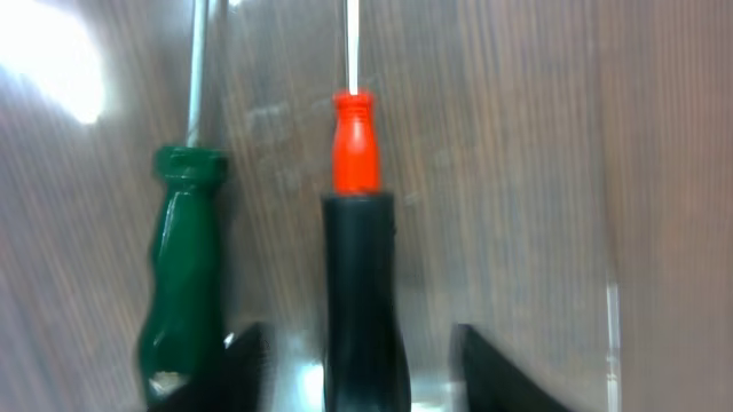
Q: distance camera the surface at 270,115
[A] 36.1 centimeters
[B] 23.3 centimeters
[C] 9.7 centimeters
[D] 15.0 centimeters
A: [C]
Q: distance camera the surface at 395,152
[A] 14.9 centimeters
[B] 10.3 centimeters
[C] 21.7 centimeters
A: [B]
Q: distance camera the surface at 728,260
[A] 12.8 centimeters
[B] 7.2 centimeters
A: [A]
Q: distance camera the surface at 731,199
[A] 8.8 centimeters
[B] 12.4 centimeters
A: [B]
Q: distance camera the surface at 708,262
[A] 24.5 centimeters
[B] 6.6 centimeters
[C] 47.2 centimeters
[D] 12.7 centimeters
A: [D]
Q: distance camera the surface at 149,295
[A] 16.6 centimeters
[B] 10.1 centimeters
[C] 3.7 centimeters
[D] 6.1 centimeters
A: [B]
